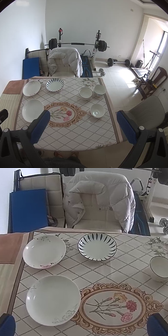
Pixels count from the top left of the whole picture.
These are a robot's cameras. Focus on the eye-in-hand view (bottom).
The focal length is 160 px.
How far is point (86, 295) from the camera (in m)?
0.60
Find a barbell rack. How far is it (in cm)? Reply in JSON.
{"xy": [151, 187], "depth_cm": 186.4}
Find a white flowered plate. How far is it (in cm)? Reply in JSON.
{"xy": [44, 251], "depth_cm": 74.5}
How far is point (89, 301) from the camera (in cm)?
58.9
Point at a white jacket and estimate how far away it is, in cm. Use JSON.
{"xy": [100, 202], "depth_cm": 118.2}
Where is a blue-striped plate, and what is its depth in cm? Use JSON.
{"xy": [97, 247], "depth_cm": 74.7}
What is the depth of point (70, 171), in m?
1.67
